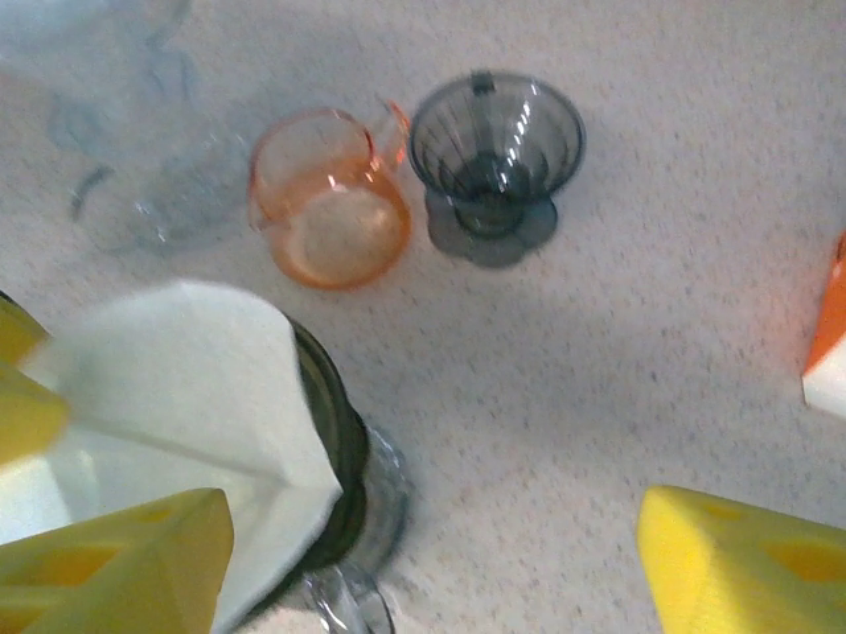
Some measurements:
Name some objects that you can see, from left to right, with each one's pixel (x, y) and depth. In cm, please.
- clear glass pitcher: [123, 97], 46.2 cm
- white paper filter: [179, 386], 17.4 cm
- clear glass mug: [328, 205], 39.7 cm
- dark glass bowl: [491, 151], 35.5 cm

